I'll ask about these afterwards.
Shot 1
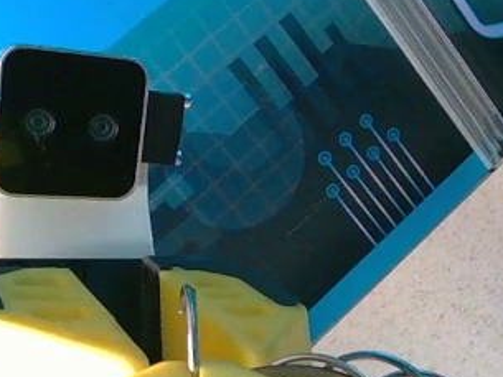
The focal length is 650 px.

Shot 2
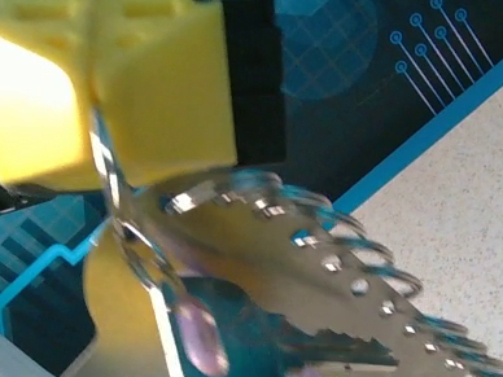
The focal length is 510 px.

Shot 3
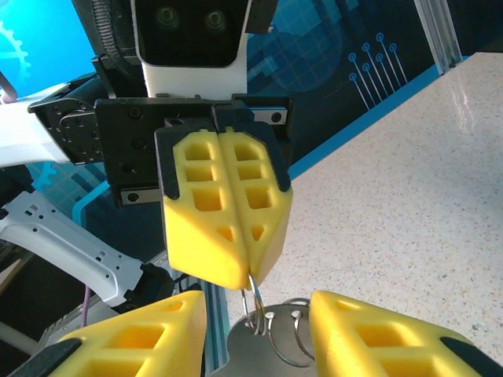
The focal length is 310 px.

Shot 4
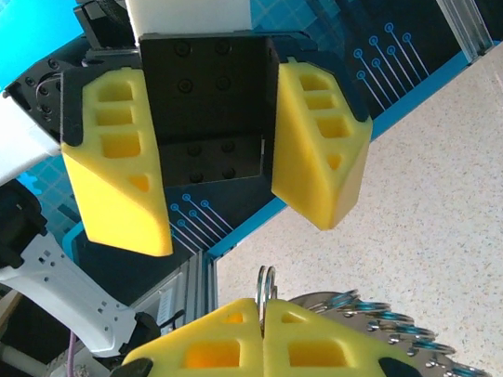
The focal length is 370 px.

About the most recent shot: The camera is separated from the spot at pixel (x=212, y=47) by 14 centimetres.
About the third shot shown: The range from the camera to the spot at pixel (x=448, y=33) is 68 centimetres.
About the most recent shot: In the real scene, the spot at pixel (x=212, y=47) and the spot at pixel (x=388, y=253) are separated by 42 centimetres, point to point.
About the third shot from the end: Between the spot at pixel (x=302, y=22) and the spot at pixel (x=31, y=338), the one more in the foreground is the spot at pixel (x=302, y=22).
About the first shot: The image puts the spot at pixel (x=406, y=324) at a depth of 68 centimetres.
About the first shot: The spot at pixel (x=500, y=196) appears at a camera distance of 76 centimetres.
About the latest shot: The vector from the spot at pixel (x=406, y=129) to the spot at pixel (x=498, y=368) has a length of 43 centimetres.
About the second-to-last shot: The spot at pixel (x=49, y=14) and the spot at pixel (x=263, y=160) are 67 centimetres apart.
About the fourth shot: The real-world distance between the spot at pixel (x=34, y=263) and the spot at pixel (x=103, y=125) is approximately 40 centimetres.
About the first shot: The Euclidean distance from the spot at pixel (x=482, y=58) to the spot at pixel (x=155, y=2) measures 40 centimetres.
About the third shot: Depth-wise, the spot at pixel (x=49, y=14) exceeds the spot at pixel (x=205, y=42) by 44 centimetres.
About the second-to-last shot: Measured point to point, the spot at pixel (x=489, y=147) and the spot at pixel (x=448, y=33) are 38 centimetres apart.
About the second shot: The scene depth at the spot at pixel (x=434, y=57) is 75 centimetres.
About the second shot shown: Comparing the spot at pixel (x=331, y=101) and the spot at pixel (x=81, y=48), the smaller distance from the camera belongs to the spot at pixel (x=81, y=48).
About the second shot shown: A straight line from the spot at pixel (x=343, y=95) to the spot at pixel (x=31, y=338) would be 64 centimetres long.
